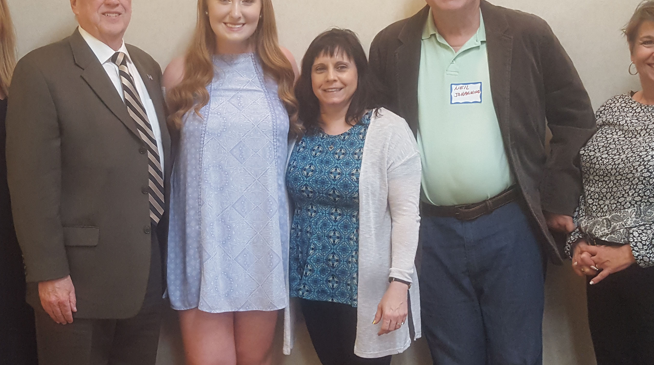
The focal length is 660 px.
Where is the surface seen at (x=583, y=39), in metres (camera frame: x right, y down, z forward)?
(0.96, -0.54, 2.59)

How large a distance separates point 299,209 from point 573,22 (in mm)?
1293

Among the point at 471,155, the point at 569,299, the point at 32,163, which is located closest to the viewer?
the point at 32,163

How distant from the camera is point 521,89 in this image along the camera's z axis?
7.39ft

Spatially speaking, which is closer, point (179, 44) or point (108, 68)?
point (108, 68)

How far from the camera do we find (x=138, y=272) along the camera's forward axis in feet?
6.54

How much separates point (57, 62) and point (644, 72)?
181 centimetres

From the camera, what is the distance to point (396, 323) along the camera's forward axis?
202cm

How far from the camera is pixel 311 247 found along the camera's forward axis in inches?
83.5

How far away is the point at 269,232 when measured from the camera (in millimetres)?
2100

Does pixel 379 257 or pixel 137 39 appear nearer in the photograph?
pixel 379 257

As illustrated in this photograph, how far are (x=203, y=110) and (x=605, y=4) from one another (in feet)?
5.18

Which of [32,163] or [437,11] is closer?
[32,163]

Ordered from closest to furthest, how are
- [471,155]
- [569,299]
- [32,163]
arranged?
1. [32,163]
2. [471,155]
3. [569,299]

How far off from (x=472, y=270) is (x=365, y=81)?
0.73 m

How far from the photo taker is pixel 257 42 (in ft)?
7.26

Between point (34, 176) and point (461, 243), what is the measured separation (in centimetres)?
138

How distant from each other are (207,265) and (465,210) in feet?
2.87

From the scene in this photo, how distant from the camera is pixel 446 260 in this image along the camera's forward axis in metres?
2.28

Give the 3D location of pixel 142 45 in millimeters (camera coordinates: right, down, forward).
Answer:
(-704, -518, 2452)

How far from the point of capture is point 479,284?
2292 mm

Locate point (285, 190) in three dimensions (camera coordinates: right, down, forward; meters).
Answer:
(-0.14, 0.03, 2.17)

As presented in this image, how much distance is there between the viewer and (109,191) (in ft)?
6.38
